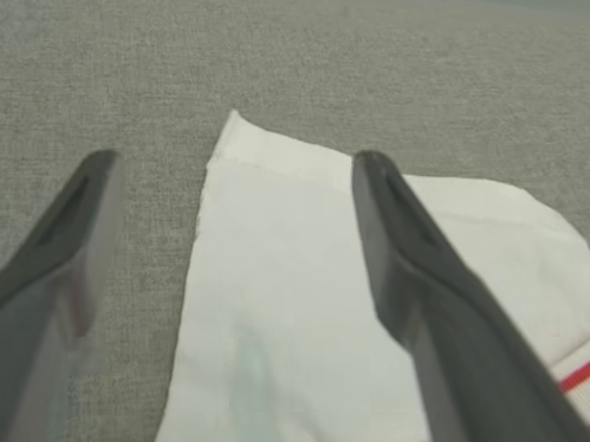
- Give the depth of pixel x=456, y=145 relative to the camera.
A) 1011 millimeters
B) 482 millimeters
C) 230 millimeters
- C) 230 millimeters
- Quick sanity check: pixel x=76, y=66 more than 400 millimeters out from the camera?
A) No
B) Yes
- A) No
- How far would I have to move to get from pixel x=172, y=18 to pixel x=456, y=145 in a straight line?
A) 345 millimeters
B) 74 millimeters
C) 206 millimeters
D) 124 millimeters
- D) 124 millimeters
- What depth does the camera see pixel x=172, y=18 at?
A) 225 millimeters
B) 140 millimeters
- A) 225 millimeters
